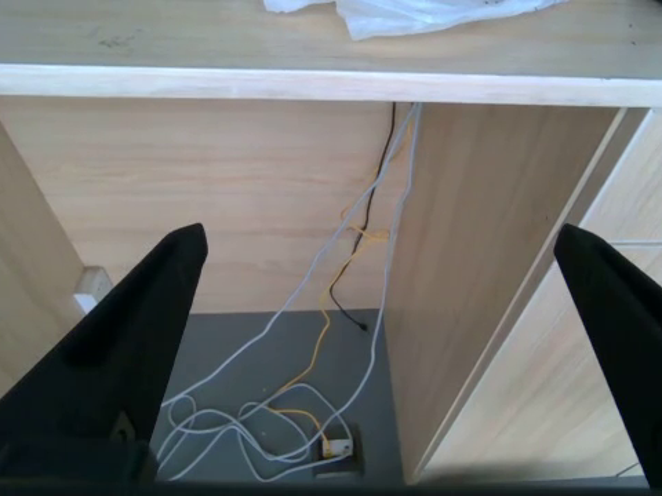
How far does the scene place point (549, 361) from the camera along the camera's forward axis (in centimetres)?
52.3

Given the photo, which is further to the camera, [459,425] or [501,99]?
[459,425]

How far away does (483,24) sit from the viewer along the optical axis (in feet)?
1.017

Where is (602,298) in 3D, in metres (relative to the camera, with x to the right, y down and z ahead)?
(0.064, 0.012, 0.105)

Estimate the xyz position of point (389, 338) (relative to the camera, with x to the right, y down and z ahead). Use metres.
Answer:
(0.145, 0.229, 1.132)

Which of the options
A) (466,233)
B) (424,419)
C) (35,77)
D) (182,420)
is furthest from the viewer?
(182,420)

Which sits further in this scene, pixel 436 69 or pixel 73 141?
pixel 73 141

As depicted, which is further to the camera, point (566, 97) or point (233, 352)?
point (233, 352)

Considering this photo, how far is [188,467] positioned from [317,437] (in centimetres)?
29.1

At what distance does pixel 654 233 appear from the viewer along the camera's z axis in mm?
412

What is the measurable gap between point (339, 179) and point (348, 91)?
0.633 meters

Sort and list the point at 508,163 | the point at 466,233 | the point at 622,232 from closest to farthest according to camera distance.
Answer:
the point at 622,232, the point at 508,163, the point at 466,233

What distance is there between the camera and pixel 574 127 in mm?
355

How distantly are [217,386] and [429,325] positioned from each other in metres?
0.591

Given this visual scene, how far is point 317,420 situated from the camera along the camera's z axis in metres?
1.059

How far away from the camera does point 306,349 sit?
116.2 centimetres

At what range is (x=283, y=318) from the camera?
1.211 m

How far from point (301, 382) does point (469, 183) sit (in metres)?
0.718

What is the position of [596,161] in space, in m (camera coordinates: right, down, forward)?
(0.201, -0.065, 0.337)

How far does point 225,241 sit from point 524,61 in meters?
0.844

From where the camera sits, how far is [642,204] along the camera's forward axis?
37.8 cm

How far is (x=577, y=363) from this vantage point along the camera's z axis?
528 mm

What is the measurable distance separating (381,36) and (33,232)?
33.77 inches
